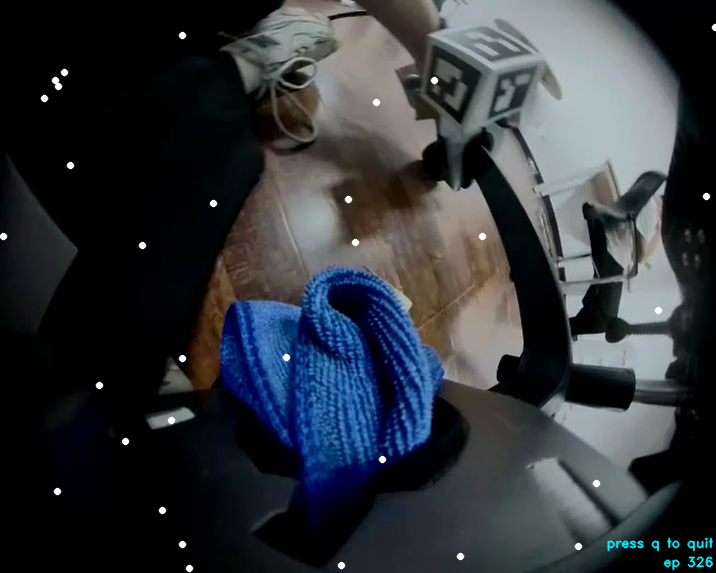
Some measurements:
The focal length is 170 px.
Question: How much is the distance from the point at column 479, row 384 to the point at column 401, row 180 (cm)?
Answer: 42 cm.

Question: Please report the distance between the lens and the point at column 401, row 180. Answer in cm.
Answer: 21 cm.

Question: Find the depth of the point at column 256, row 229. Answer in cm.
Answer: 14 cm.

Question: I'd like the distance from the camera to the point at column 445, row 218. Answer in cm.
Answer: 25 cm.

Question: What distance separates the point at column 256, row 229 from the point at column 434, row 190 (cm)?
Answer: 27 cm.

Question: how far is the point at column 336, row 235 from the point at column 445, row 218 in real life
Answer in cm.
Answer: 19 cm.

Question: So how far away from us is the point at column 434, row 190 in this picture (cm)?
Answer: 24 cm.

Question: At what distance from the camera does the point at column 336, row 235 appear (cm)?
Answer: 17 cm.

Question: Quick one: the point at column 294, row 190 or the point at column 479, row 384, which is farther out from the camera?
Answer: The point at column 479, row 384.

